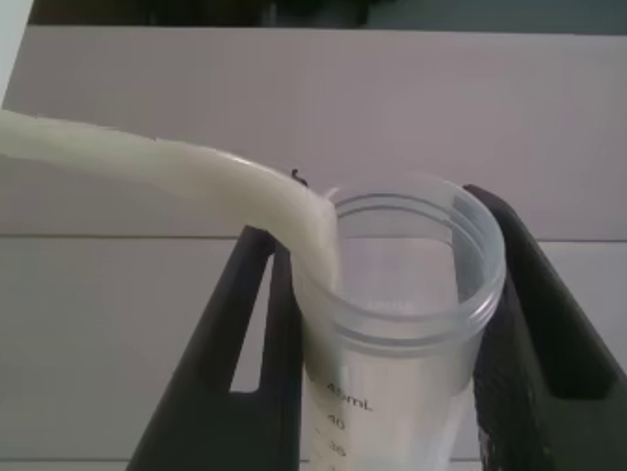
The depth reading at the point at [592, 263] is 44 inches.
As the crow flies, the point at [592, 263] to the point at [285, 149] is 24 inches.
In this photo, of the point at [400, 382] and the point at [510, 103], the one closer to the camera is the point at [400, 382].
